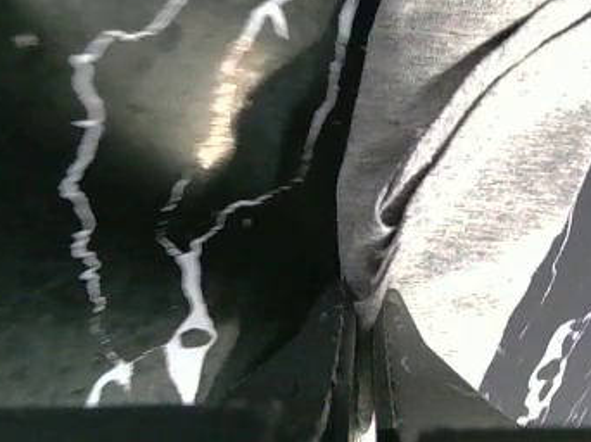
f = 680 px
Depth estimate for point x=237, y=392, please.
Answer:
Its depth is about 8.8 cm.
Could you estimate how far point x=199, y=206 is from the camera?
Answer:
Roughly 12.6 cm.
is point x=291, y=151 closer than 10 cm to the camera
(Y/N)
Answer:
N
Estimate the camera's range to point x=199, y=178.
Answer:
About 12.4 cm.
